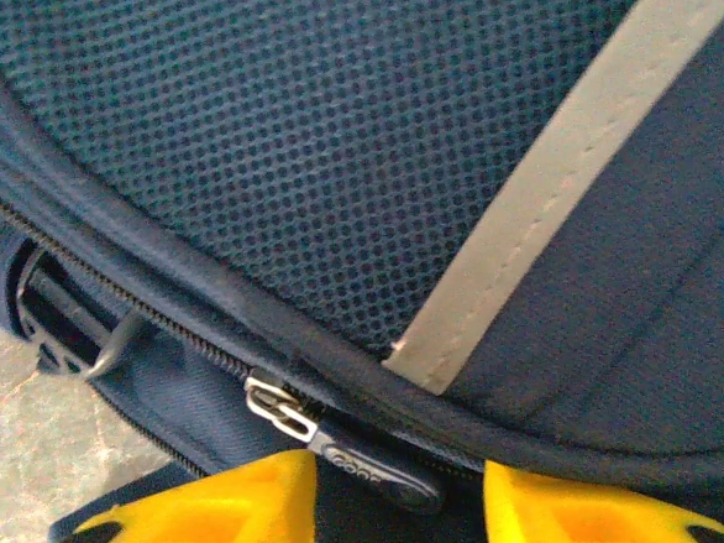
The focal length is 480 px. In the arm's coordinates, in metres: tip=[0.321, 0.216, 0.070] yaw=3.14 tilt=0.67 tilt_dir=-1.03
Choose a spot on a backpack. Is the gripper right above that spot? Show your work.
Backpack: pixel (371, 147)
Going straight down, the gripper lands at: (402, 473)
Error right in the picture: about 0.007 m (measured in the arm's xy plane; from this camera angle, the point appears left of the landing spot)
Error up in the picture: about 0.053 m
Picture right, in the arm's axes = (cos(yaw), sin(yaw)) = (cos(3.14), sin(3.14)) = (-1.000, 0.002)
Picture up, in the arm's axes = (-sin(yaw), cos(yaw)) = (-0.002, -1.000)
Move = error right * picture right + error up * picture up = 0.007 * (-1.000, 0.002) + 0.053 * (-0.002, -1.000) = (-0.007, -0.053) m
Target = tip + move = (0.321, 0.216) + (-0.007, -0.053) = (0.314, 0.163) m
Distance to move = sqrt((-0.007)^2 + (-0.053)^2) = 0.053 m
Lined up (within 0.02 m)? 0.053 >= 0.02, so no
